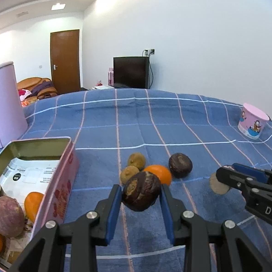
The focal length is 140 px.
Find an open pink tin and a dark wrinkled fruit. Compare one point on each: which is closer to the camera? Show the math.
Open pink tin: pixel (65, 179), depth: about 15.6 cm
Dark wrinkled fruit: pixel (141, 190), depth: about 10.5 cm
Compare the depths: 10.5 < 15.6
Answer: dark wrinkled fruit
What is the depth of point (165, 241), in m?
0.126
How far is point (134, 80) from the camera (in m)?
1.586
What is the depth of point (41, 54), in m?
2.342
